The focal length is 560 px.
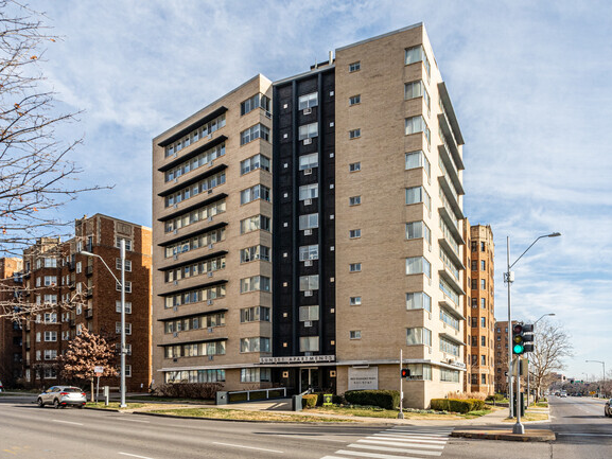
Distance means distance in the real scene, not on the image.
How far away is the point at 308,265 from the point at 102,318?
33.1 meters

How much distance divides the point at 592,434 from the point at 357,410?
14875 mm

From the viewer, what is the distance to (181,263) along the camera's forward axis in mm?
62457

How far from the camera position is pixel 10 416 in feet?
101

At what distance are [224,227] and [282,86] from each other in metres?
16.0

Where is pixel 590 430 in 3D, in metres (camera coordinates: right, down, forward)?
(13.88, 9.84, 27.30)

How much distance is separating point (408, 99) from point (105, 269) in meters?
46.1

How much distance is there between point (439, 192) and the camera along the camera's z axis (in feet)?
177

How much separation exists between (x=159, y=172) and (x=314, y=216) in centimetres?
2581

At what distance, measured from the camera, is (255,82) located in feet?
186

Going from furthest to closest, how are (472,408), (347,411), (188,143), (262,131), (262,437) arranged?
(188,143) → (262,131) → (472,408) → (347,411) → (262,437)

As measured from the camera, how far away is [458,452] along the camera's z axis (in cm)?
1739

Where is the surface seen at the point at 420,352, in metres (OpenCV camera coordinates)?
(8.88, 9.54, 43.21)

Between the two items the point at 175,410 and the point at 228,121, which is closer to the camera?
the point at 175,410

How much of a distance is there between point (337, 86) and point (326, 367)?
26.1m

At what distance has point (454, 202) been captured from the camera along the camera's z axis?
6165 centimetres

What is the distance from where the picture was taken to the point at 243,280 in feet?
179

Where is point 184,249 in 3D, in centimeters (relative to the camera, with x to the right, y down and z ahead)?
(-1402, 231, 6367)

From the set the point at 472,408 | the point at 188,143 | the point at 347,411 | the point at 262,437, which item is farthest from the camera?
the point at 188,143

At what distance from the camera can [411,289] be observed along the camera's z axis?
44608 mm

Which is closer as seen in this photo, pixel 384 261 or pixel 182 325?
pixel 384 261

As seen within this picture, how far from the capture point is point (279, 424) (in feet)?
93.1

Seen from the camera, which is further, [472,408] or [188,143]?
[188,143]
